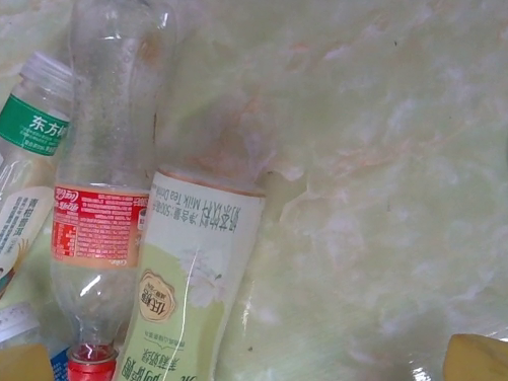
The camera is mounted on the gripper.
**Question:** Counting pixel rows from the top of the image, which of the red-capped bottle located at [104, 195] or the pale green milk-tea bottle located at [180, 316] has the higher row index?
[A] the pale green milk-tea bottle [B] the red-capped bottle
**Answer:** [A]

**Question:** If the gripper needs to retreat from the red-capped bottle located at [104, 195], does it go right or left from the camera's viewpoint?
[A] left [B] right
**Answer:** [B]

